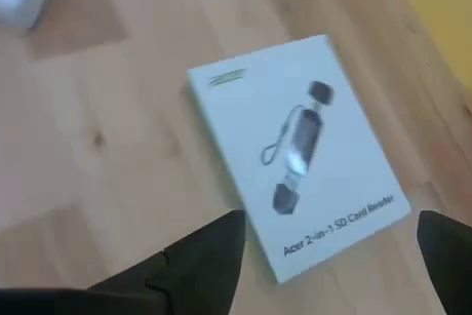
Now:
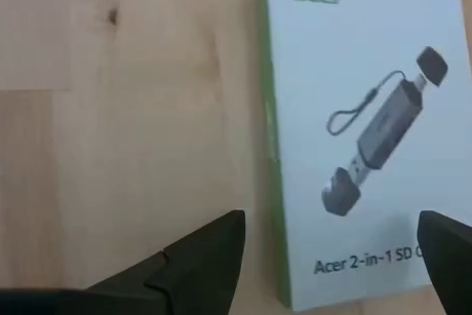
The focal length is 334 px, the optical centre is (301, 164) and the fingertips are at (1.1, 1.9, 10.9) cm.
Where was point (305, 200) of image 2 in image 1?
[262, 211]
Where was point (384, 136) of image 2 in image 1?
[301, 154]
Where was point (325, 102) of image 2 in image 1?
[255, 144]
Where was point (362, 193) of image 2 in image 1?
[300, 194]
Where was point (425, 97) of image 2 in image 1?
[322, 116]
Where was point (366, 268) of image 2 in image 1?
[318, 241]
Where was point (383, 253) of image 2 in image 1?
[326, 228]
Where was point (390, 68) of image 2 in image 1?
[291, 105]
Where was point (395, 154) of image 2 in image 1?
[314, 162]
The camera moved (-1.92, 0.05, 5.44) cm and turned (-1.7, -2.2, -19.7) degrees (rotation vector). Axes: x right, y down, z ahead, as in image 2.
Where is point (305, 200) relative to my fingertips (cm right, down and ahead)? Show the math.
Match in image 1: (262, 211)
Lens distortion: small
With the camera's turn undone = (262, 211) rotated by (1.7, 2.2, 19.7) degrees = (263, 187)
Disparity in x = 263 - 305 = -42 px
Pixels from centre = 263 - 301 = -38 px
Depth = (focal length · move right - pixels from centre · move ahead) / disparity = (334 · (-1.92) - (-38) · 5.44) / (-42) = (-641.28 - (-206.72)) / (-42) = -434.56 / (-42) = 10.3 cm
Right of the camera = (x - centre x) · depth / focal length = (305 - 301) · 10.3 / 334 = 0.1 cm
Down from the camera = (y - centre y) · depth / focal length = (200 - 164) · 10.3 / 334 = 1.1 cm
Offset = (right, down, depth) - fingertips = (0.1, 1.1, 10.3) - (1.1, 1.9, 10.9) = (-1.0, -0.8, -0.6) cm
If I closed now, would that point be between the fingertips? yes
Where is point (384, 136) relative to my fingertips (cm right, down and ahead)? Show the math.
Match in image 1: (301, 154)
Lens distortion: small
With the camera's turn undone = (301, 154) rotated by (1.7, 2.2, 19.7) degrees = (319, 147)
Disparity in x = 319 - 384 = -65 px
Pixels from centre = 319 - 301 = 18 px
Depth = (focal length · move right - pixels from centre · move ahead) / disparity = (334 · (-1.92) - 18 · 5.44) / (-65) = (-641.28 - 97.92) / (-65) = -739.2 / (-65) = 11.4 cm
Right of the camera = (x - centre x) · depth / focal length = (384 - 301) · 11.4 / 334 = 2.8 cm
Down from the camera = (y - centre y) · depth / focal length = (136 - 164) · 11.4 / 334 = -1.0 cm
Offset = (right, down, depth) - fingertips = (2.8, -1.0, 11.4) - (1.1, 1.9, 10.9) = (1.7, -2.9, 0.5) cm
If I closed now, would that point be between the fingertips? no
